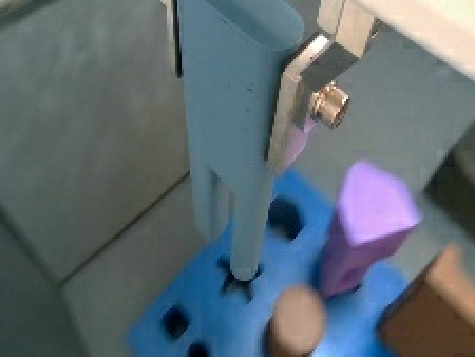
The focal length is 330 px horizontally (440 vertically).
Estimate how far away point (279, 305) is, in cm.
26.6
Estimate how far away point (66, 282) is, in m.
0.38
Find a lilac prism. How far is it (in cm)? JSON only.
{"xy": [376, 212], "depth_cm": 24.3}
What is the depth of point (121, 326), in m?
0.36
